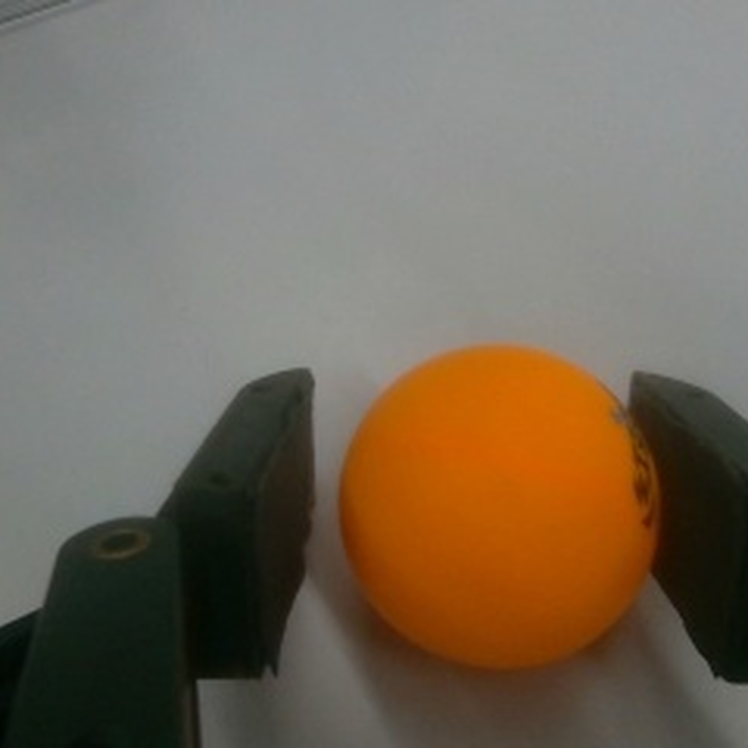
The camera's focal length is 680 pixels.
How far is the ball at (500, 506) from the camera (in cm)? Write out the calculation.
Real size ~ 4.0 cm
Endpoints: (500, 344), (500, 668)
Size in the image = 668 - 344 = 324 px
Depth = focal length * real size / size in the image = 680 * 4.0 / 324 = 8.4 cm
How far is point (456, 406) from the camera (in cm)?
8.1
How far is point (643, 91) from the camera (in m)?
0.160
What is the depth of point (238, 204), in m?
0.144
